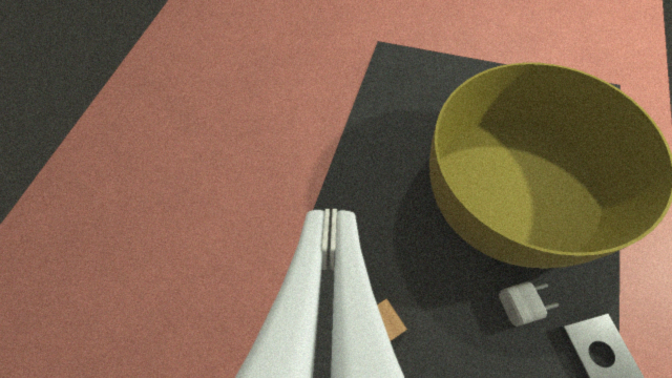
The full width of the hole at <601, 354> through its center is 0.9 in.
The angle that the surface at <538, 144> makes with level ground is 0°.
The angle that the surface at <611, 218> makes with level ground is 72°.
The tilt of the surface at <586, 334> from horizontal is 0°.
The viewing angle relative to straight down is 27°.
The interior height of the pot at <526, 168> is 3.2 in.
